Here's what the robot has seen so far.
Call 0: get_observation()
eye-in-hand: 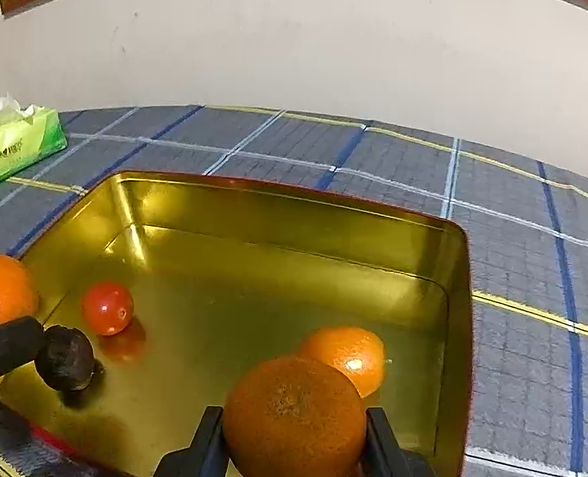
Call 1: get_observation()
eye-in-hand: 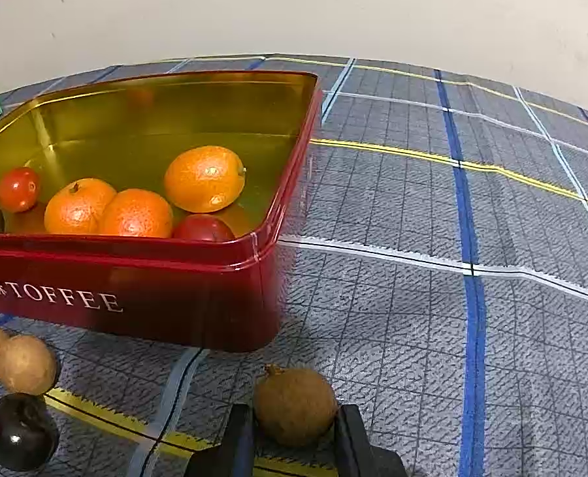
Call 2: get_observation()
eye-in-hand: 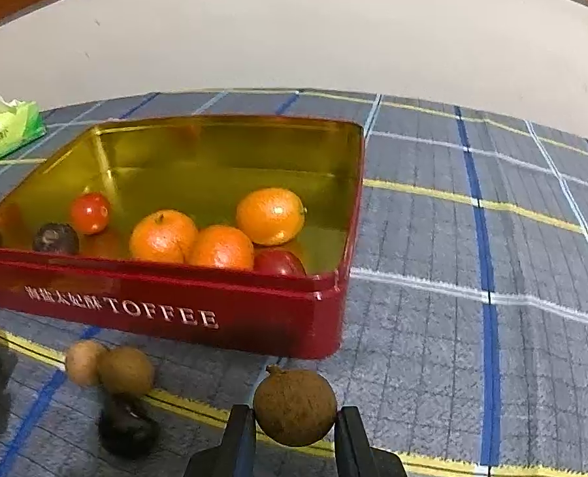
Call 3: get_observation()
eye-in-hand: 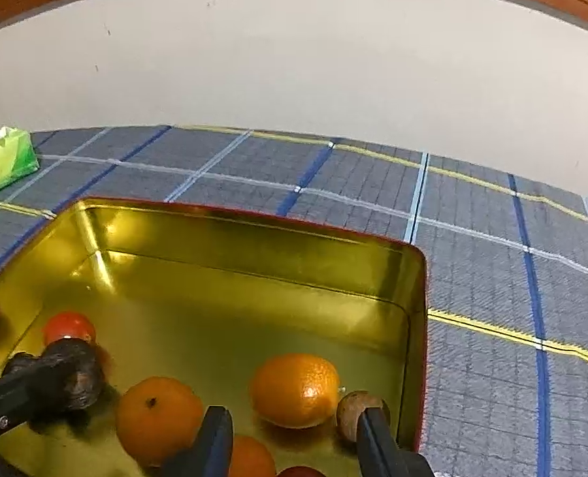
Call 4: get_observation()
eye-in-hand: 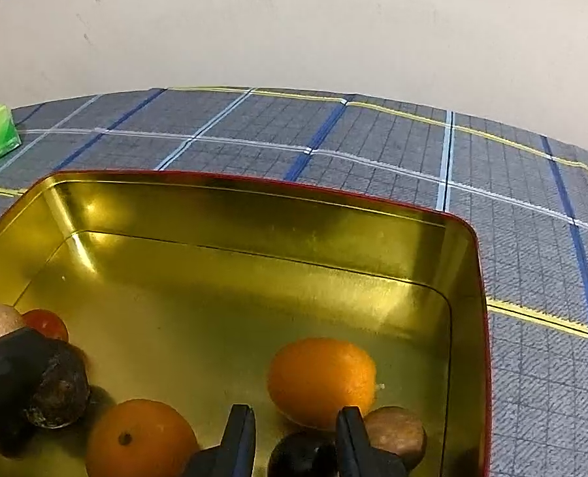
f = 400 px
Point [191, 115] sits 37.2cm from the camera.
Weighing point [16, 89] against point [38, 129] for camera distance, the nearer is point [38, 129].
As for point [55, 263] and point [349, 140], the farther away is point [349, 140].
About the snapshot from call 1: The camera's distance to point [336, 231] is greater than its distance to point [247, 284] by 7.4cm.
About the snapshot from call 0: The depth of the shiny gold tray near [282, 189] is 24.0cm.
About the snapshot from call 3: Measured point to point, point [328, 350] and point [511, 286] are 15.3cm apart.
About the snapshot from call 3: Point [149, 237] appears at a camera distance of 26.3cm.
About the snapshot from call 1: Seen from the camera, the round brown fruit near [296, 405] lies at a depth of 10.5cm.
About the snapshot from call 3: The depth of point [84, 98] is 65.5cm.
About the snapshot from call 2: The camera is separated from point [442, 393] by 16.3cm.
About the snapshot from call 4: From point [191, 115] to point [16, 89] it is 57.1cm.
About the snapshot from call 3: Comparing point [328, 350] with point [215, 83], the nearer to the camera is point [328, 350].
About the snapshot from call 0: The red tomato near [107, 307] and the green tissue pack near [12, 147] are 32.5cm apart.
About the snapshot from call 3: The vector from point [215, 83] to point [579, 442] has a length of 62.0cm.
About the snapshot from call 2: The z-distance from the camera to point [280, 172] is 32.2cm.
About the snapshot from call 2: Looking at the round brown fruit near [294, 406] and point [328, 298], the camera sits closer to the round brown fruit near [294, 406].
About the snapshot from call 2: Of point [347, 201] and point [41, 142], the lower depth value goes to point [347, 201].
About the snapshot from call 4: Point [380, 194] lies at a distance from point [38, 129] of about 40.2cm.
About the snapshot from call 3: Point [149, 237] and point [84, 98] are 56.1cm apart.
